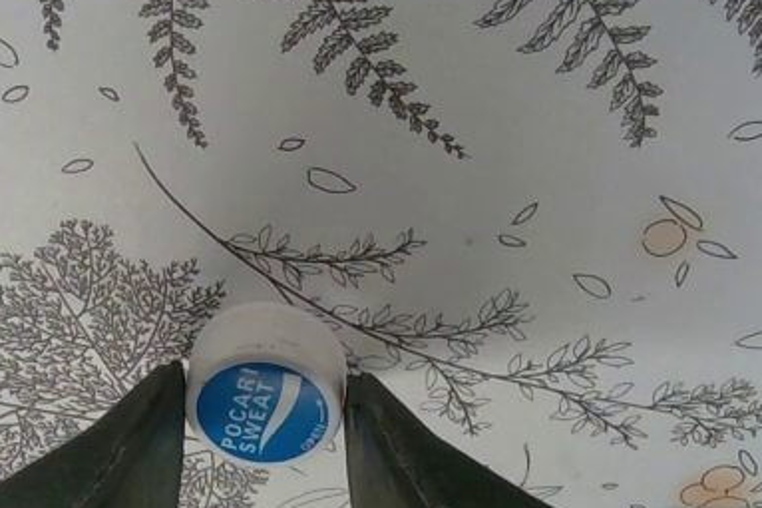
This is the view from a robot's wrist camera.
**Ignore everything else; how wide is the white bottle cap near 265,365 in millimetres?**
27 millimeters

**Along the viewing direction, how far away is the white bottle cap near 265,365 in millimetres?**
133 millimeters

